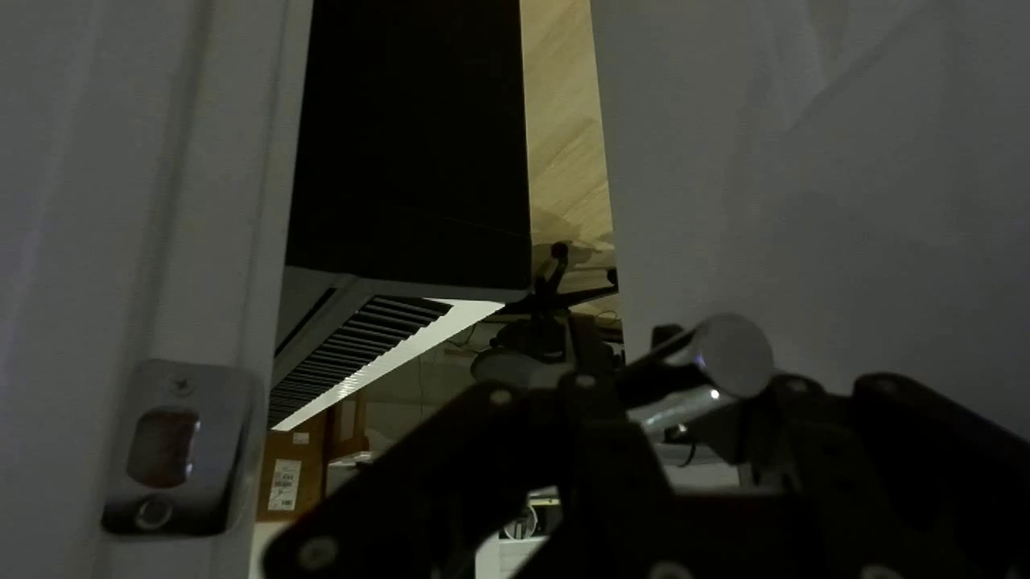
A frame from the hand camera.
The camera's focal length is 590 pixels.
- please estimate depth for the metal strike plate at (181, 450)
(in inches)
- Roughly 7.8 in
